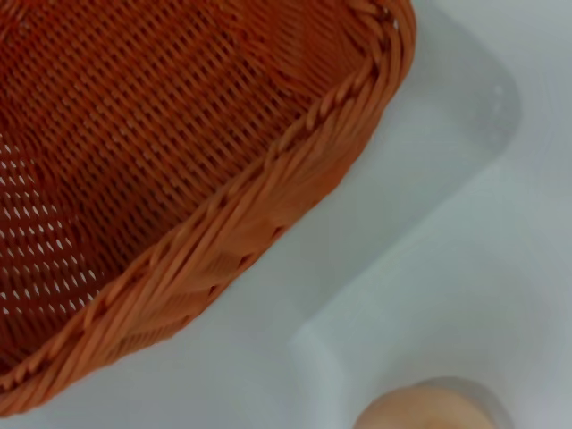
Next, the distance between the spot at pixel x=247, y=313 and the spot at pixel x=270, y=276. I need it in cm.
~2.6 centimetres.

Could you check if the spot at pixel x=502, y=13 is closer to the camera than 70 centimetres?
Yep.

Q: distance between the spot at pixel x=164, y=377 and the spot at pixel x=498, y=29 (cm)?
~29.0 centimetres.

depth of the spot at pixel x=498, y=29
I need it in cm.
~31.8 centimetres.

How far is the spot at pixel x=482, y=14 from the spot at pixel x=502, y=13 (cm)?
~1.1 centimetres.

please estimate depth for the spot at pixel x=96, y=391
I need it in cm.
~34.9 centimetres.

